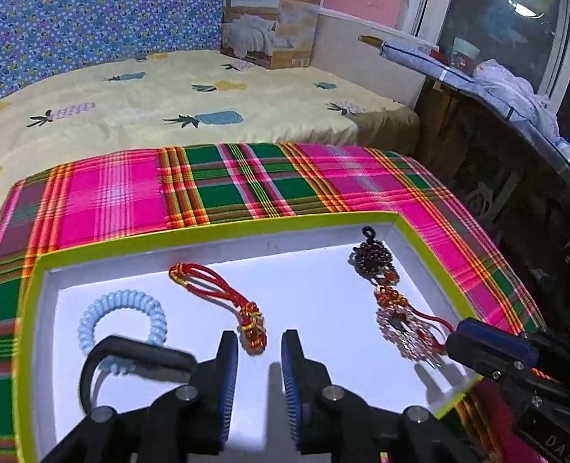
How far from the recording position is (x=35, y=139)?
1.342ft

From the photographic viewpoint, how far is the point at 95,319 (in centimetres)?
13.2

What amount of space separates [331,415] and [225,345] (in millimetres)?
51

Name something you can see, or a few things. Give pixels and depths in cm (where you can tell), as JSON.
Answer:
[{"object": "cardboard box", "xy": [269, 17]}, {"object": "dark cluttered shelf", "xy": [483, 174], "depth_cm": 105.6}, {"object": "yellow pineapple sheet", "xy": [153, 99], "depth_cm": 62.9}, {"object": "pale blue coil bracelet", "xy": [122, 318]}]

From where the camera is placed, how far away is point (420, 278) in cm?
21.5

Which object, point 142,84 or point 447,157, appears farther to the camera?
point 447,157

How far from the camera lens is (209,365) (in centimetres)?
8.8

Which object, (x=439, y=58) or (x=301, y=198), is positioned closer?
(x=301, y=198)

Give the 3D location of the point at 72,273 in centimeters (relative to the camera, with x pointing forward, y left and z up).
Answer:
(13.9, 13.4, -2.3)

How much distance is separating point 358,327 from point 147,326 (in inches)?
5.26

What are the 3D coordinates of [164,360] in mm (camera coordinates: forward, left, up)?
(108, 54, -57)

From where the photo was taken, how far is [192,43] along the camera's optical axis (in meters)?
1.149

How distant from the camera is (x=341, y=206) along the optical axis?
0.277 metres

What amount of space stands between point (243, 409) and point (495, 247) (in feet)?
1.248

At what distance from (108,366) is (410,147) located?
3.968 ft

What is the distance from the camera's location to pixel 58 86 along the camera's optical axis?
667 mm

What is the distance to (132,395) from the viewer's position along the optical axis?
110 mm

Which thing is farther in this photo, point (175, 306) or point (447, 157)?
point (447, 157)
